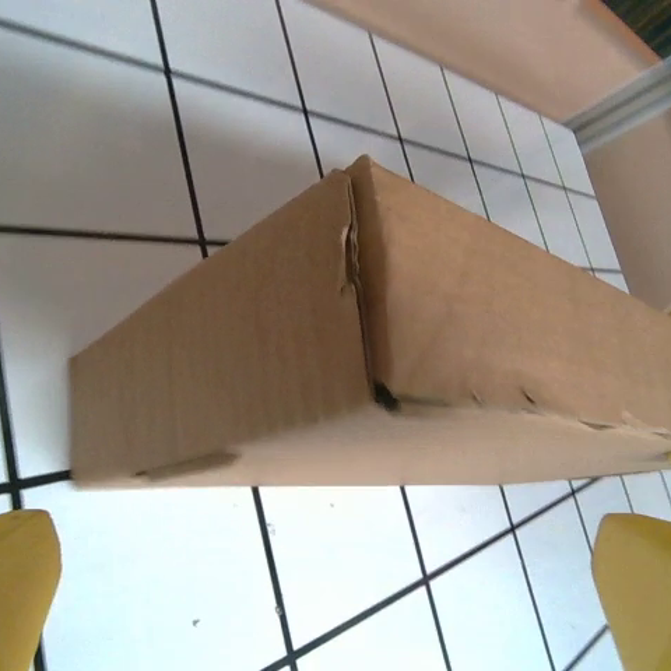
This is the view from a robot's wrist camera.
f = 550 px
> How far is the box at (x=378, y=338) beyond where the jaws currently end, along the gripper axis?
Close to 0.017 meters.
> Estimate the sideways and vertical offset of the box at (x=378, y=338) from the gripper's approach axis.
It's 0.009 meters to the right and 0.030 meters up.
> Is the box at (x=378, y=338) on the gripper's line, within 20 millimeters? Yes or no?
No.
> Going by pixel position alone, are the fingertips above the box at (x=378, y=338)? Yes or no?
No.
